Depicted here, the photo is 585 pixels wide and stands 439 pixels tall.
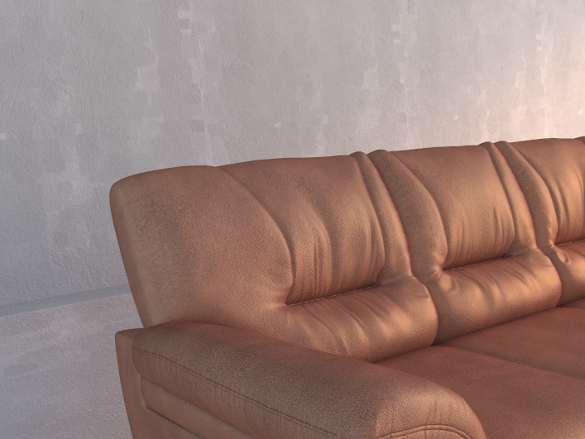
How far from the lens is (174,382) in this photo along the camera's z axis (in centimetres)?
142

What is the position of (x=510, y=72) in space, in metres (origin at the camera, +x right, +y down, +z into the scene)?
(1.13, -0.76, 3.80)

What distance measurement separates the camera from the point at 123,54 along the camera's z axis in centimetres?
259

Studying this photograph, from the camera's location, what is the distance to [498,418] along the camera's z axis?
54.5 inches

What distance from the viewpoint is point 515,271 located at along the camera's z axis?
215cm

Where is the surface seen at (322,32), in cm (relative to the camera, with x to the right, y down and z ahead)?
(12, -77, 308)

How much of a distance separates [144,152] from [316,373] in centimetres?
169

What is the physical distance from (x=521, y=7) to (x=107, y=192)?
2.43m

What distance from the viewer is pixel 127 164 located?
2614 mm

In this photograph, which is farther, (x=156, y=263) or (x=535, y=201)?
(x=535, y=201)

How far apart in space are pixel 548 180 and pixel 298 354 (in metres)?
1.49

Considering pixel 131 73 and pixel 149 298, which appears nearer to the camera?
pixel 149 298

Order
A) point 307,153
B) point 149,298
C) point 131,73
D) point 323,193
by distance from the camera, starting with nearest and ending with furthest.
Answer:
point 149,298, point 323,193, point 131,73, point 307,153

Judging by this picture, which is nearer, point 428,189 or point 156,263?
point 156,263

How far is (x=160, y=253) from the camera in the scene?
163 cm

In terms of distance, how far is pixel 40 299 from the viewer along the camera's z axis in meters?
2.45

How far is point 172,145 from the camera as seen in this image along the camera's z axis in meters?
2.71

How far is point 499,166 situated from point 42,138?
148 centimetres

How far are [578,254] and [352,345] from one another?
3.40 feet

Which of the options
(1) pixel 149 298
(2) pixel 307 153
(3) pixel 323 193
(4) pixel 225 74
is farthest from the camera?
(2) pixel 307 153

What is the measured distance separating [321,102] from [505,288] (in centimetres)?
133

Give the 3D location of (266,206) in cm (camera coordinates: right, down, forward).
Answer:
(-6, -3, 178)

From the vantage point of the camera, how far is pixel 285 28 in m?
2.97
